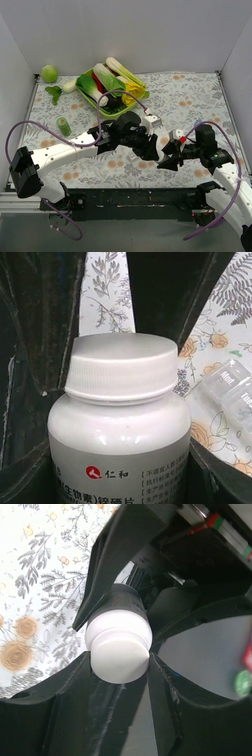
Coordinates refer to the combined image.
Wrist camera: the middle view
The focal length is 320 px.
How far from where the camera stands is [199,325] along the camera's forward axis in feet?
1.18

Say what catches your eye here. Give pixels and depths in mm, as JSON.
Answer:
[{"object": "white pill bottle", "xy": [117, 478], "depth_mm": 94}]

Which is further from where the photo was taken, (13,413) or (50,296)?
(13,413)

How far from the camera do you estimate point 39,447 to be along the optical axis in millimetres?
120

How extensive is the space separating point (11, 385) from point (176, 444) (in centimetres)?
29.5

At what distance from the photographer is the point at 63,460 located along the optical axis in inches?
3.97

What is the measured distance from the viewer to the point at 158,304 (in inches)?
4.65

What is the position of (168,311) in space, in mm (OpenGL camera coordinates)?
(15, 23, -115)

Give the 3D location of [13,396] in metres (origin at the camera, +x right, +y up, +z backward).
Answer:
(-0.123, -0.020, -0.350)

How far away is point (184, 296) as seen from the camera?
0.11 m

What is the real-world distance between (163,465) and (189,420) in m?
0.02

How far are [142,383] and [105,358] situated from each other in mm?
13

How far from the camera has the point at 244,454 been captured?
0.28 m

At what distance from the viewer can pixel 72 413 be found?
99mm

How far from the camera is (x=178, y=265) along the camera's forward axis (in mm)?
108

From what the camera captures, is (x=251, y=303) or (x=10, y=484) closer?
(x=10, y=484)

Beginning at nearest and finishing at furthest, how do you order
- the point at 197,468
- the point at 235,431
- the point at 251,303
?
the point at 197,468
the point at 235,431
the point at 251,303
